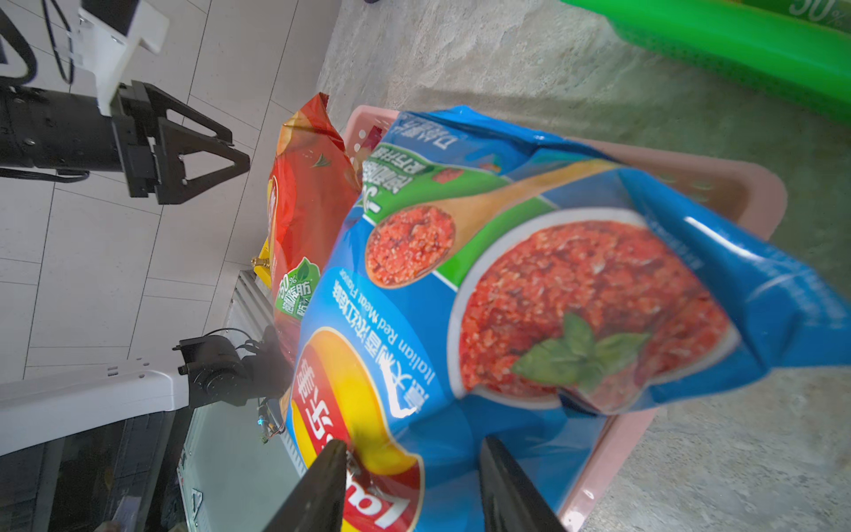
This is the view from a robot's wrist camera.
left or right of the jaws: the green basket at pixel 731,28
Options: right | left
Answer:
right
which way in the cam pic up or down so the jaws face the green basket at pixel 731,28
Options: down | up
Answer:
up
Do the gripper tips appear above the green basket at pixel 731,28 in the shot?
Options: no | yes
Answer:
no
